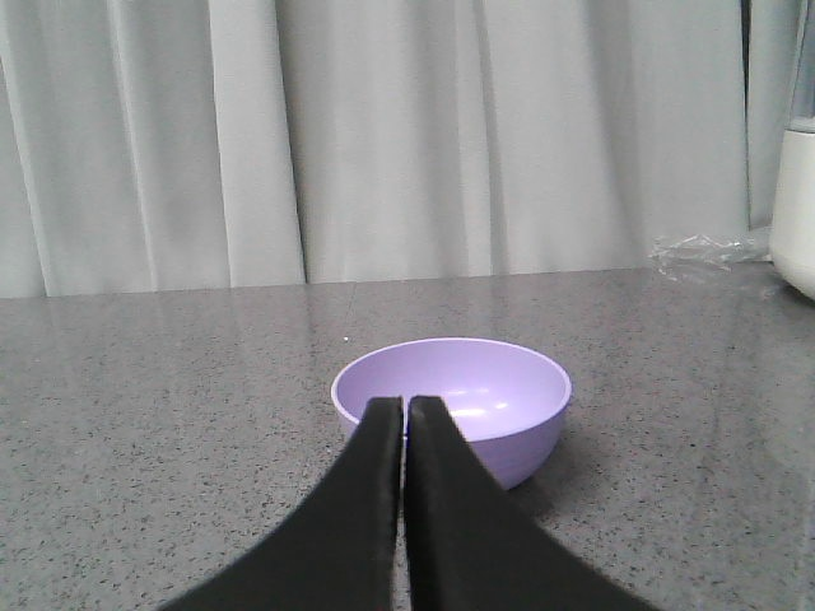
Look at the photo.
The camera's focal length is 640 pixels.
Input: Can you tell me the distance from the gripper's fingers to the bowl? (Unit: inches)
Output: around 11 in
